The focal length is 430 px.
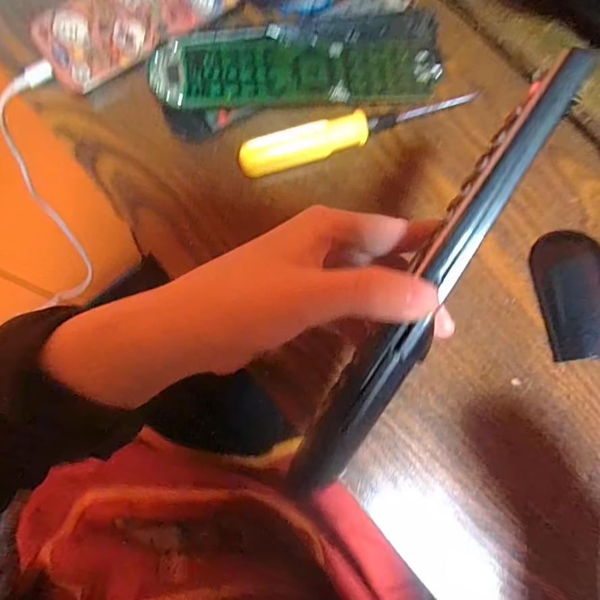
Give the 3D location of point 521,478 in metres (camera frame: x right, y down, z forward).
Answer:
(0.122, 0.098, 0.237)

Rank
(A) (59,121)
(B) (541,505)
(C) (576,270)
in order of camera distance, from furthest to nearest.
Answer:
(A) (59,121), (C) (576,270), (B) (541,505)

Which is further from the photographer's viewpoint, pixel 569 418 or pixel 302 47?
pixel 302 47

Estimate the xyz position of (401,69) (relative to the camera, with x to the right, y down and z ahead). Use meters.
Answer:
(0.067, -0.153, 0.287)

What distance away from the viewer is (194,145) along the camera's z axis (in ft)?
0.940

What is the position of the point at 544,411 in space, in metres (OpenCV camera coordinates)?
(0.138, 0.063, 0.243)

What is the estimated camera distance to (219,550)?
1.123 feet

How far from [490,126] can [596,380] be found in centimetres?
17.2

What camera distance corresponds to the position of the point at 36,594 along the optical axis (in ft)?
0.866

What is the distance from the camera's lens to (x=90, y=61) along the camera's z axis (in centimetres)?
29.2

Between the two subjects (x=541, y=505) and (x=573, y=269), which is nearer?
(x=541, y=505)

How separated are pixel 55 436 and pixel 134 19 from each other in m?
0.290

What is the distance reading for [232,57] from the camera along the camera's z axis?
10.61 inches

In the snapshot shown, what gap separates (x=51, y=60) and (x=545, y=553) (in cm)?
42.6

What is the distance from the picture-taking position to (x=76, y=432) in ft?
0.964

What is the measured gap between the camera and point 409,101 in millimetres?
287

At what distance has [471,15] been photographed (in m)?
0.304

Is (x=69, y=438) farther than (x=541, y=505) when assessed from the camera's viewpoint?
Yes

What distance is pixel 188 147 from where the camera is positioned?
0.940 feet

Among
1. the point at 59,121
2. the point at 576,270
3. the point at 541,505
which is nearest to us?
the point at 541,505

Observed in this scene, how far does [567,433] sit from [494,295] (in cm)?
8.6

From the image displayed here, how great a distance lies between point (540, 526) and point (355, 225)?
0.626 feet

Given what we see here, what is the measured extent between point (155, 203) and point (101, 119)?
77 mm
